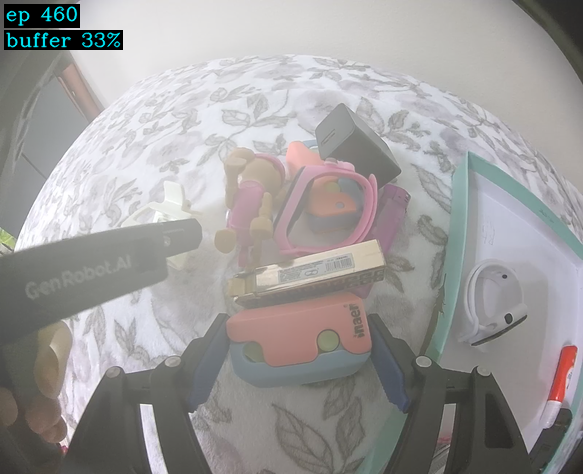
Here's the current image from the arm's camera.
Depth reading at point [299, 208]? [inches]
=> 4.8
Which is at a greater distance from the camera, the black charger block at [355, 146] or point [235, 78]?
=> point [235, 78]
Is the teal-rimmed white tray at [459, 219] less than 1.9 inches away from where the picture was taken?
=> no
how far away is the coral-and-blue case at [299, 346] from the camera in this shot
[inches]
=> 3.9
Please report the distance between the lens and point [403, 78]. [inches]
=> 8.8
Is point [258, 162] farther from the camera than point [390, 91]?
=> no
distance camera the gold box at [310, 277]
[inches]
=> 4.2
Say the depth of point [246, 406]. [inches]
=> 4.2
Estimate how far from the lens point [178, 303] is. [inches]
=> 5.3
